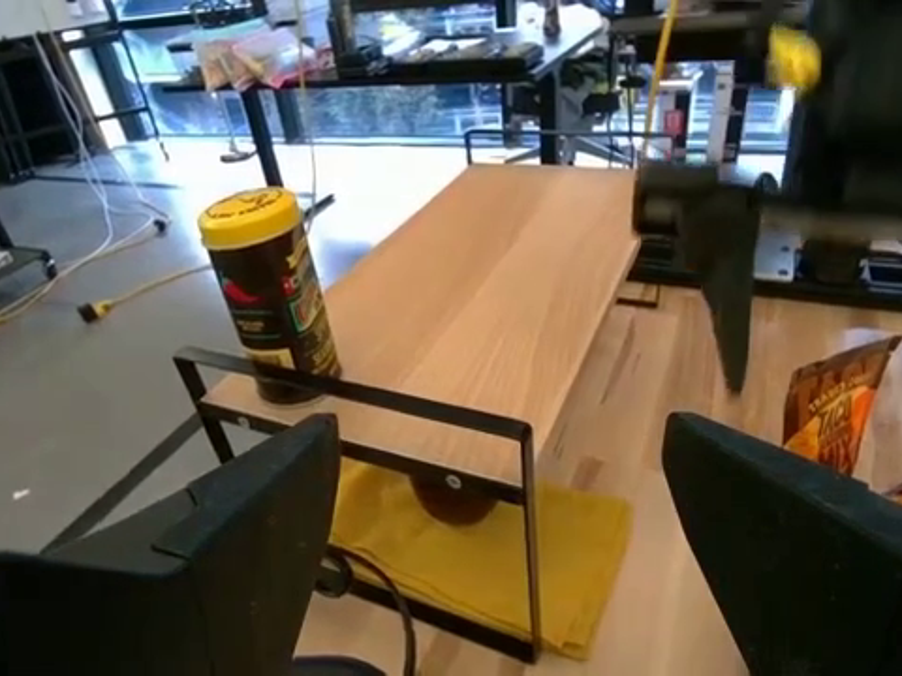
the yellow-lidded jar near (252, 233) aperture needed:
4.6 centimetres
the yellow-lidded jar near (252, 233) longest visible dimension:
8.9 centimetres
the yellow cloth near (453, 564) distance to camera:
40.3 centimetres
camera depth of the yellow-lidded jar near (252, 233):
27.6 centimetres
